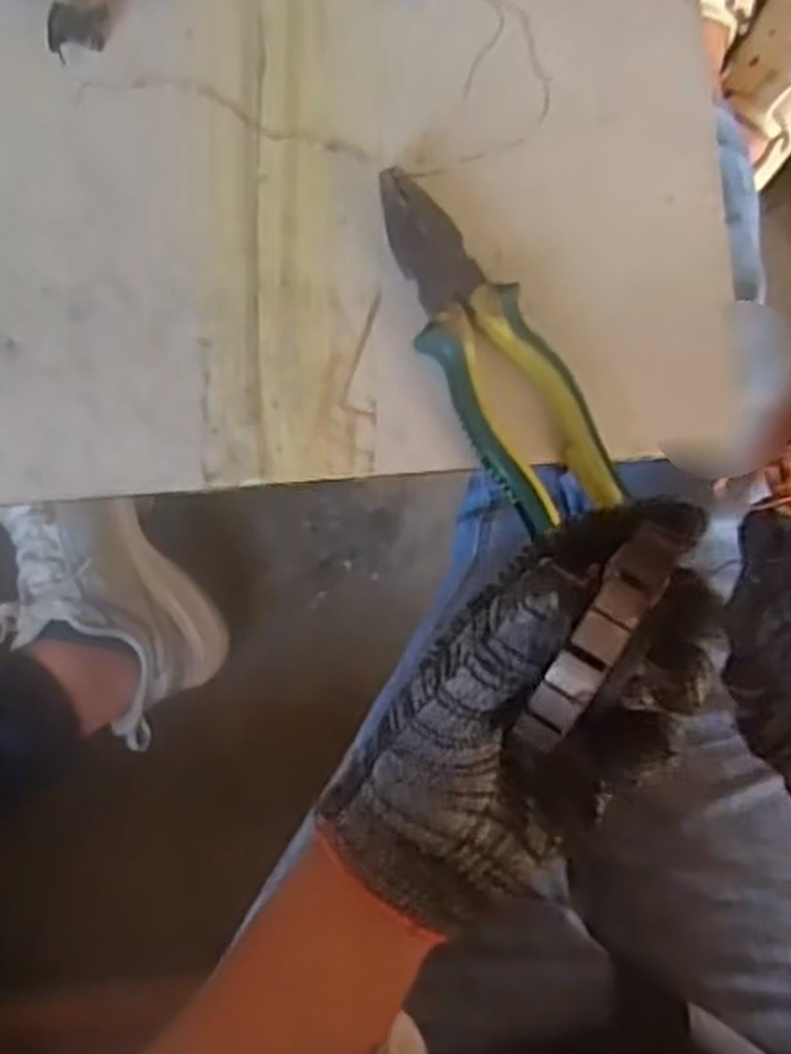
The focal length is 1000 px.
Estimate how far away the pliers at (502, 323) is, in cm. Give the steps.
Edge pixels: (399, 169), (589, 505)
True span across the view ≈ 17.6 cm
Apparent span = √((589 − 399)² + (505 − 169)²) = 386 px
Distance = focal length × true span / apparent span = 1000 × 17.6 / 386 = 45.6 cm
